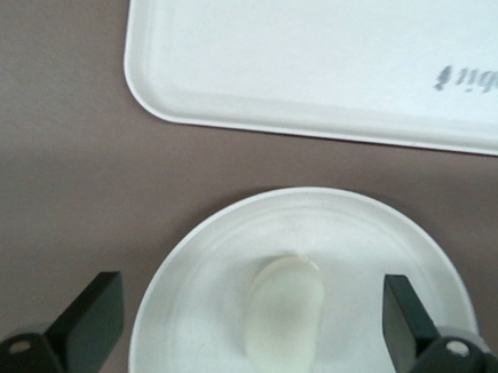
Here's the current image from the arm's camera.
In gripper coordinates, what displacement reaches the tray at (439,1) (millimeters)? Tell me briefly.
You'd move 108 millimeters right, 133 millimeters up and 120 millimeters forward.
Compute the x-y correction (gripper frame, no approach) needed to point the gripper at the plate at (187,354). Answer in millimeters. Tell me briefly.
Go 45 millimeters left and 75 millimeters down.
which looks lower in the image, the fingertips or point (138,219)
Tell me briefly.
The fingertips are lower in the image.
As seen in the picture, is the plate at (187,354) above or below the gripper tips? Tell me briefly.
The plate at (187,354) appears below the gripper tips in the picture.
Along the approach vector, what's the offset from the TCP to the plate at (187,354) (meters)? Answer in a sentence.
The remaining forward travel before the fingers are even with the plate at (187,354) is 0.088 meters.
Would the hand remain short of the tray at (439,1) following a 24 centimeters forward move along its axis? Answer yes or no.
no
